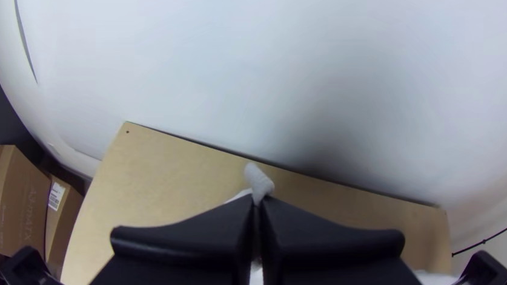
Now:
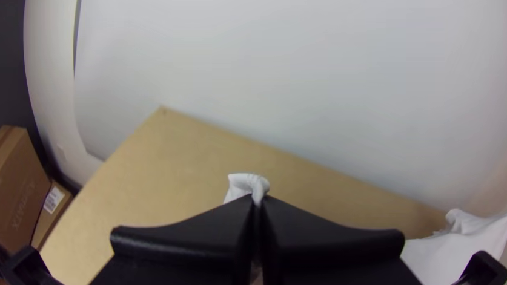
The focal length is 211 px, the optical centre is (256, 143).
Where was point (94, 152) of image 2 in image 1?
[80, 150]
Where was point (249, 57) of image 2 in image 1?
[208, 69]
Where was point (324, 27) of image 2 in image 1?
[321, 24]
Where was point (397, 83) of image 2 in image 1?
[418, 101]
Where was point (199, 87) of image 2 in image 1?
[157, 103]
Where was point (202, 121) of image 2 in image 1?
[170, 136]
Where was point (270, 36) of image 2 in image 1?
[233, 41]
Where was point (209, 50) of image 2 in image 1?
[156, 63]
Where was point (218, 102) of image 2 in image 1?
[183, 117]
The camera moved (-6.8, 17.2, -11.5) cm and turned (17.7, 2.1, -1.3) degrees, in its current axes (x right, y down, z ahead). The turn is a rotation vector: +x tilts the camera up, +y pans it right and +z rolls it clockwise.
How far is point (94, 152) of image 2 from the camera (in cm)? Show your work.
In image 1: (80, 150)
Lens distortion: too large to triangulate
Estimated depth ≈ 70.4 cm
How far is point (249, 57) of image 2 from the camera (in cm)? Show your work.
In image 1: (208, 69)
Lens distortion: too large to triangulate
Estimated depth ≈ 43.7 cm
